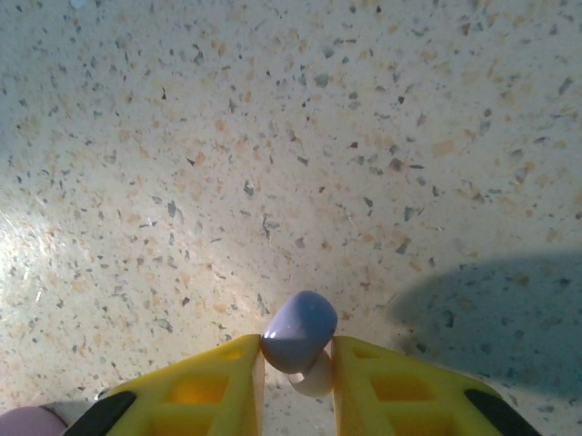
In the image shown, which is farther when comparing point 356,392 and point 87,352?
point 87,352

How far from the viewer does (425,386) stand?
0.068 meters

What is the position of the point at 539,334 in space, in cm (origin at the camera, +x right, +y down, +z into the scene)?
(6.0, 2.7, 8.5)

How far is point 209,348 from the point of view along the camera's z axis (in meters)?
0.112

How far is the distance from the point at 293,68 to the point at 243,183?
34mm

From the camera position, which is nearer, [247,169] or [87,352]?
[247,169]

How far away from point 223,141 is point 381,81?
0.046 meters

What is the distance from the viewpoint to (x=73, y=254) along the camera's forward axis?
0.123m

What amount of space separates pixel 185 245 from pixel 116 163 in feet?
0.115

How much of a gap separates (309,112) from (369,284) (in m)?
0.049

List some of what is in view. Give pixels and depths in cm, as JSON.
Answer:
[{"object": "lilac earbud", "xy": [300, 328], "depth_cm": 8.6}]

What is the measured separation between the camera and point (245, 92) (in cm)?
9.8

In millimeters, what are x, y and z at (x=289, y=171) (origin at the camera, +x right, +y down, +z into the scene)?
(-1, -14, 98)

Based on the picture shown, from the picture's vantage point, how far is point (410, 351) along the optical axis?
0.311ft

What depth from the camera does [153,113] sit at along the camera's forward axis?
0.352 feet

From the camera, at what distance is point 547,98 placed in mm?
79

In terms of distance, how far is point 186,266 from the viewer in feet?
0.364
